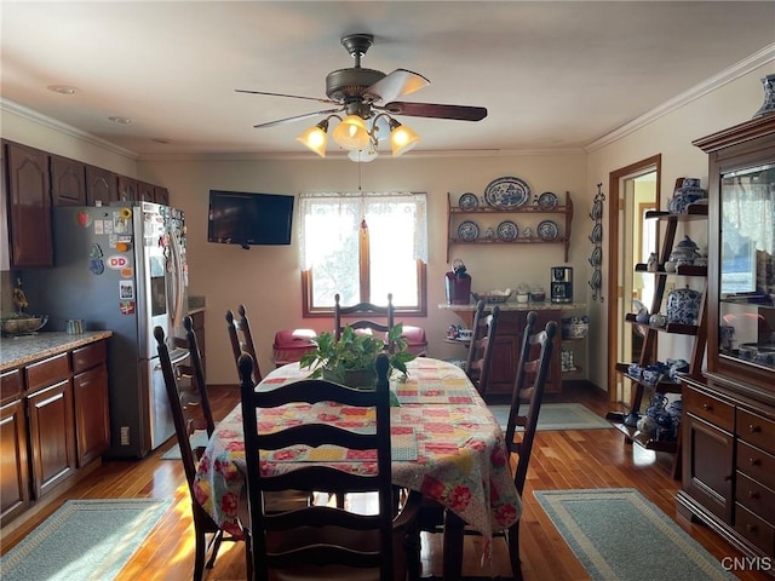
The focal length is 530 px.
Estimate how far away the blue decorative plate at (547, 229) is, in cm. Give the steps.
Edges: (536, 230), (559, 230)
True size: about 22.9 cm
Apparent size = 559 - 536 = 23 px
Depth = focal length * true size / apparent size = 530 * 22.9 / 23 = 527.7 cm
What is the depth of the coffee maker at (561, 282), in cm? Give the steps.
Edges: (561, 266), (561, 303)
True size: about 36.9 cm
Apparent size = 303 - 266 = 37 px
Depth = focal length * true size / apparent size = 530 * 36.9 / 37 = 528.6 cm
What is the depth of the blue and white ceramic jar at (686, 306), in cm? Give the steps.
Edges: (684, 287), (684, 324)
True size: about 22.7 cm
Apparent size = 324 - 287 = 37 px
Depth = focal length * true size / apparent size = 530 * 22.7 / 37 = 325.2 cm
